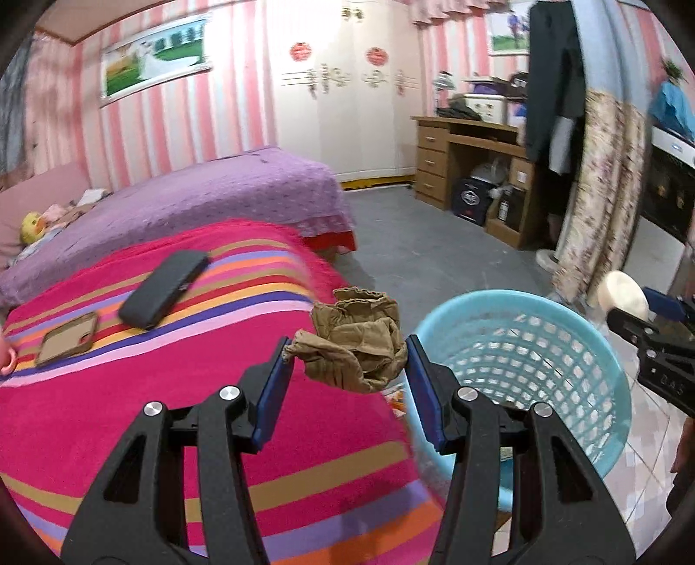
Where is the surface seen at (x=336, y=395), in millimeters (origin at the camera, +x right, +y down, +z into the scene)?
(-8, 90, 190)

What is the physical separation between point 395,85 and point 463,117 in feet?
3.32

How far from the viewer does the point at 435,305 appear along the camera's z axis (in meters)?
1.05

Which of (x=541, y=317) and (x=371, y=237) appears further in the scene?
(x=371, y=237)

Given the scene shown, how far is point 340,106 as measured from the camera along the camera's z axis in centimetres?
210.0

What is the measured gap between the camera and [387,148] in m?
2.48

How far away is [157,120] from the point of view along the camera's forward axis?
1894 millimetres

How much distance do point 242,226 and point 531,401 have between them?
54.7 cm

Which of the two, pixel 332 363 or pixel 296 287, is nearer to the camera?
pixel 332 363

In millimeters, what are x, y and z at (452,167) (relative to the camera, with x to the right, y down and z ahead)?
(796, -822, 1809)

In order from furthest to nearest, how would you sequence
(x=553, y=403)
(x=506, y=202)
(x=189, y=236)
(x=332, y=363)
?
(x=506, y=202) > (x=189, y=236) > (x=553, y=403) > (x=332, y=363)

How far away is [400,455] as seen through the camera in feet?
0.51

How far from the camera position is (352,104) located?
83.98 inches

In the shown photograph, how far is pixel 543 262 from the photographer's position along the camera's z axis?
4.017 feet

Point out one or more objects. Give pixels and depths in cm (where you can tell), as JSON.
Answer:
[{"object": "black phone", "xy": [164, 289], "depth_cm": 28.2}, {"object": "tan case", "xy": [67, 339]}, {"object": "purple cover", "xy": [195, 200], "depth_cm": 87.6}, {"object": "crumpled brown cloth", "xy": [356, 343], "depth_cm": 11.4}, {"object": "white wardrobe", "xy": [348, 109], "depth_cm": 214.0}, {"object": "striped pink blanket", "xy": [87, 417]}]

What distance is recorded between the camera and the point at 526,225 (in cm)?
134.0

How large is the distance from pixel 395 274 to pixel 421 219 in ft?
2.46

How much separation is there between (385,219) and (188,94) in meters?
2.39
